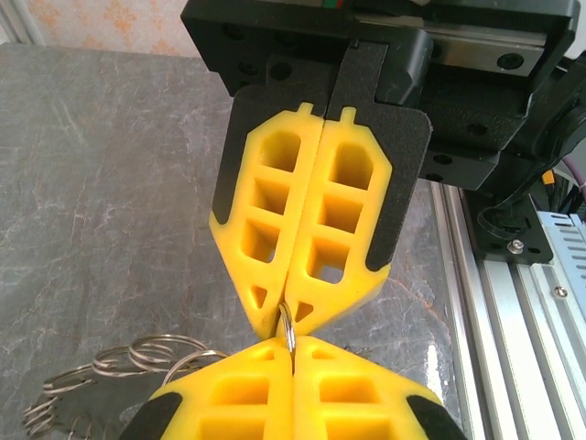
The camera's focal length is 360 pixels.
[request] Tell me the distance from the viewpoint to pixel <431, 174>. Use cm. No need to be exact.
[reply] Approximately 14 cm
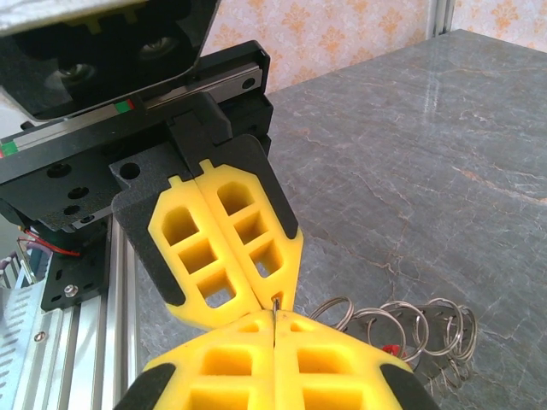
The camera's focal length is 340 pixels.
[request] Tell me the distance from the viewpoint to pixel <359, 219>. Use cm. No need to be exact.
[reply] Approximately 37 cm
